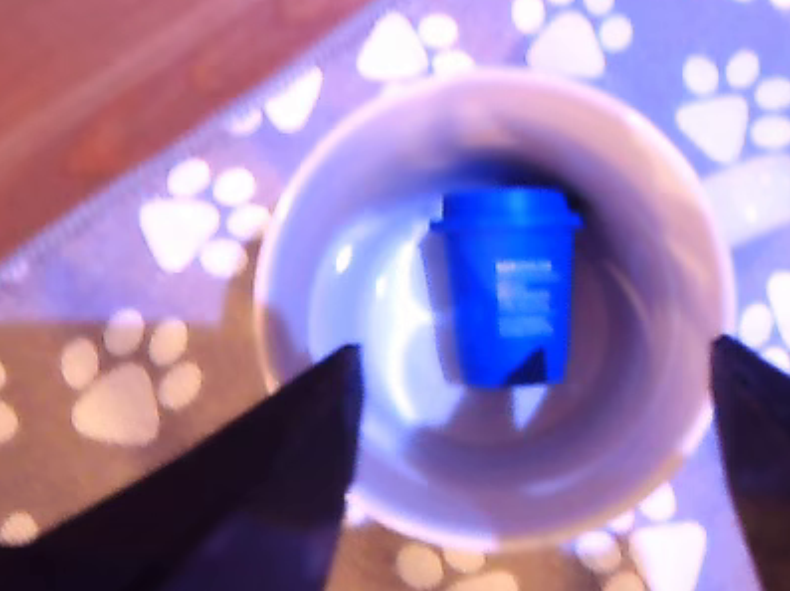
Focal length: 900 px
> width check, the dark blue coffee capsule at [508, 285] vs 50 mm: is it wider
Nope.
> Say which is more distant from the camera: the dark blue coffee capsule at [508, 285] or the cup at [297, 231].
Looks like the dark blue coffee capsule.
